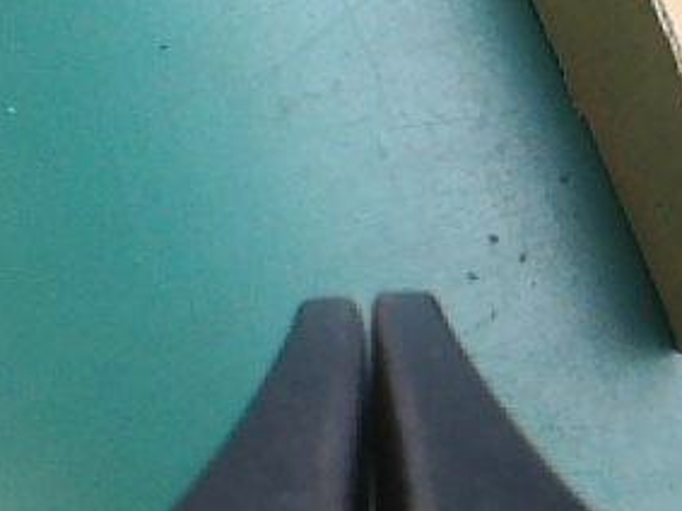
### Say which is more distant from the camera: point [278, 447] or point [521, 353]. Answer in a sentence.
That would be point [521, 353].

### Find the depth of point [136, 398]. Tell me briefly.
0.376 m from the camera.

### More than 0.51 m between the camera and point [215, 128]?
No

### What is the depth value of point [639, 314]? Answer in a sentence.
The camera is 0.371 m from point [639, 314].

